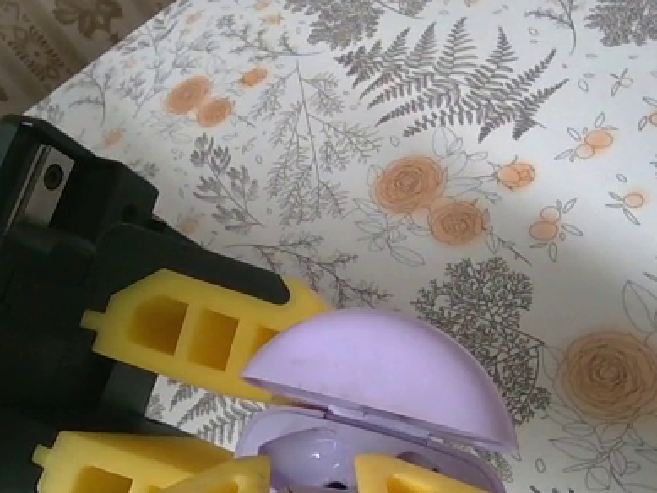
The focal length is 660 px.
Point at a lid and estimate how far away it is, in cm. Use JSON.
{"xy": [379, 367], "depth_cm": 10.2}
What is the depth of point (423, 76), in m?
0.411
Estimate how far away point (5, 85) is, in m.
0.639
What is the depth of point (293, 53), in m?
0.482
